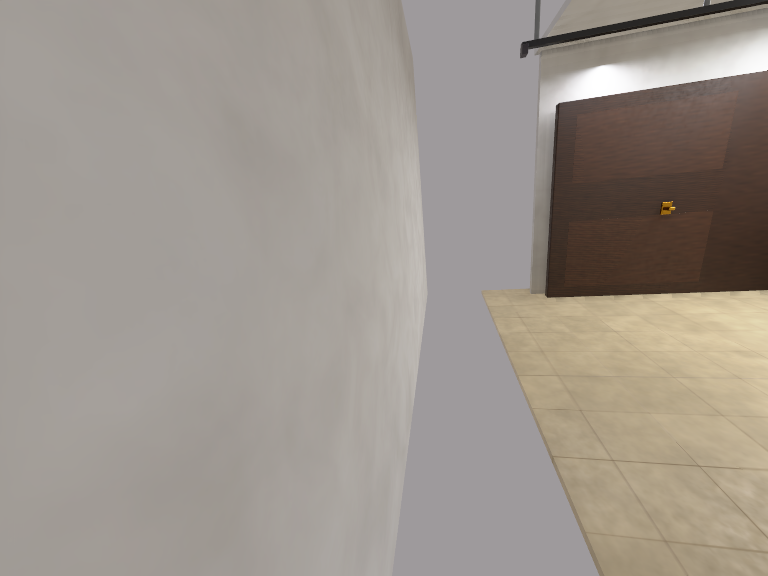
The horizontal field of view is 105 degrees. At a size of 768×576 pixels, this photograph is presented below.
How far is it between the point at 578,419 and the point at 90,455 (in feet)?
7.79

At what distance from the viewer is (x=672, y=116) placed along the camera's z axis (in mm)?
3189

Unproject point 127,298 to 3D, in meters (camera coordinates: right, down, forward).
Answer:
(-0.219, 0.009, 0.251)

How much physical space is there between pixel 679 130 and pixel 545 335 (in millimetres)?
2721

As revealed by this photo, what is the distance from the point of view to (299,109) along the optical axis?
1.911 feet

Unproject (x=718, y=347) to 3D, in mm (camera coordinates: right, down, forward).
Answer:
(2866, 510, 2517)

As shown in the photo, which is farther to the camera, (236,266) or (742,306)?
(742,306)

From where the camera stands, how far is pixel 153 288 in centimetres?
27.4

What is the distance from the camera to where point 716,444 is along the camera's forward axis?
164.4 centimetres

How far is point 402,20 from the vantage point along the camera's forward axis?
267.6 centimetres

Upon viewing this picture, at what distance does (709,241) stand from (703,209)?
1.310 feet

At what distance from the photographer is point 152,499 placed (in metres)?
0.26

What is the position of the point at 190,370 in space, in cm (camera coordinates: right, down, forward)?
(-20.4, 8.7, 30.9)

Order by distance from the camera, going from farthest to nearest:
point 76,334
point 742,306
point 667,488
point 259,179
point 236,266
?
point 742,306 → point 667,488 → point 259,179 → point 236,266 → point 76,334

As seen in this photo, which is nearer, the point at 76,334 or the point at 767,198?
the point at 76,334

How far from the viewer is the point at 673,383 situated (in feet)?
7.05

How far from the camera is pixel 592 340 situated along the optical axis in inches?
111.55

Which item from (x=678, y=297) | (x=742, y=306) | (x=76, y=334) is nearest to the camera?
(x=76, y=334)

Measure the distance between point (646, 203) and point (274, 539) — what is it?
4.66m

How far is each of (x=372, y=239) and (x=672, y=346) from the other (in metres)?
3.06

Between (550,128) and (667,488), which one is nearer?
(667,488)

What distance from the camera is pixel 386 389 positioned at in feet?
4.19

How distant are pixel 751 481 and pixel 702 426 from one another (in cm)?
37.1
